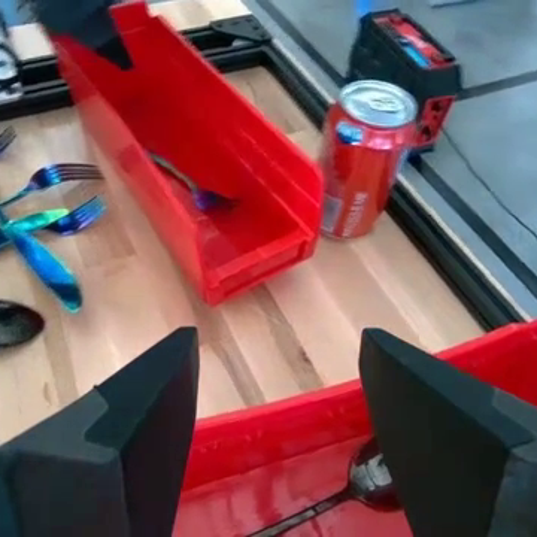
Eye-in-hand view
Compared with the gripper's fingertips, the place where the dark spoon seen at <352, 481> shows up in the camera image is lower.
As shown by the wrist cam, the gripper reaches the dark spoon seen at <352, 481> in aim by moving down.
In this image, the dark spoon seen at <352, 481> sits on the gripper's right.
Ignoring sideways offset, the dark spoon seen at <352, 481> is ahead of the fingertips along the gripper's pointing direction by 0.140 m.
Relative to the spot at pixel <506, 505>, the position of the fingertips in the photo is higher.
